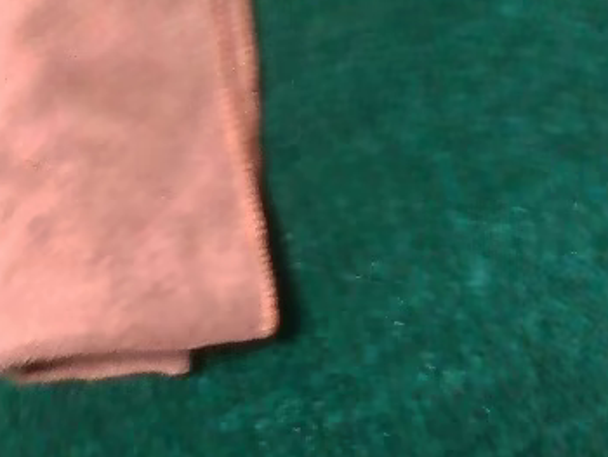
Can you tell how far the orange towel at (110, 124) is from the camera in meters? Return JSON.
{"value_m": 0.354}
In this picture, how far from the camera is the spot at pixel (46, 414) in meters? Return JSON.
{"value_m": 0.370}
From where this photo was taken, how far away is the spot at pixel (327, 120) in meters? Return JSON.
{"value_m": 0.384}
distance the orange towel at (110, 124) and the spot at pixel (511, 19)
Measure in meters. Return JSON.
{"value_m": 0.152}
